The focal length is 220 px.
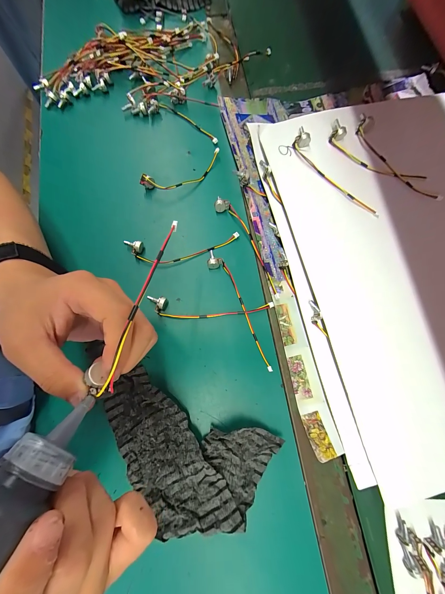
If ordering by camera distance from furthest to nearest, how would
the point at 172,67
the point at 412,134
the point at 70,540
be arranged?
the point at 172,67 > the point at 412,134 > the point at 70,540

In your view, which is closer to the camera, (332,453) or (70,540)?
(70,540)

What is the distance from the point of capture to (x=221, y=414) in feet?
0.893

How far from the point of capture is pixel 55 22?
0.560 m

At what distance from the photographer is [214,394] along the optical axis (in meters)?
0.280

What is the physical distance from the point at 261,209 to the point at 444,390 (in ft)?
1.121

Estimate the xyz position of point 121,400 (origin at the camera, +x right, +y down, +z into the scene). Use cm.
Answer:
(-12.2, 12.5, 26.7)

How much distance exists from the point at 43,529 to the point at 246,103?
53.0 cm

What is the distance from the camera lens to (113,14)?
456mm

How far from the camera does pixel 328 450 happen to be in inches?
9.71

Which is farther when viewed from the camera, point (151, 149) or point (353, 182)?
point (151, 149)

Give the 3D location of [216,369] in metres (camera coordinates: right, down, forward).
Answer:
(-0.008, 0.095, 0.291)

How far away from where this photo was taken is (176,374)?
0.284m

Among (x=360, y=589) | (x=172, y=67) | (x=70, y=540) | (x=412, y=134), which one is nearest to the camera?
(x=70, y=540)

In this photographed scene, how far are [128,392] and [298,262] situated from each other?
27.7cm

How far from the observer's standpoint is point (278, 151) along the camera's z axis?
0.321 metres

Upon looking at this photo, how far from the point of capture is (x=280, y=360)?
286 millimetres

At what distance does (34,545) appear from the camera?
0.278ft

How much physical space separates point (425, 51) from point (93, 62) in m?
0.610

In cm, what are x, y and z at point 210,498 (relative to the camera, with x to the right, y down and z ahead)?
(-1.3, 22.1, 24.1)

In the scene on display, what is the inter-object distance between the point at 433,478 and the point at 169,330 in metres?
0.357

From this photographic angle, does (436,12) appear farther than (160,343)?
Yes

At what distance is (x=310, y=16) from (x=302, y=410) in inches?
36.70
